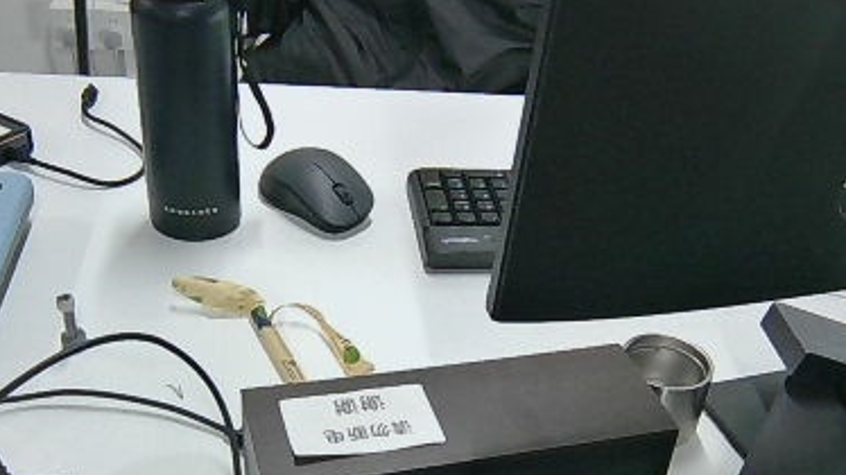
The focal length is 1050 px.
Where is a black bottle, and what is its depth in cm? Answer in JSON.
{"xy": [182, 7], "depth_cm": 70.3}
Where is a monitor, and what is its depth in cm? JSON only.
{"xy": [815, 12], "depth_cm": 44.2}
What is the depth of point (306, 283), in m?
0.769
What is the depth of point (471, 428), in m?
0.556
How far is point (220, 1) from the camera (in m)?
0.714
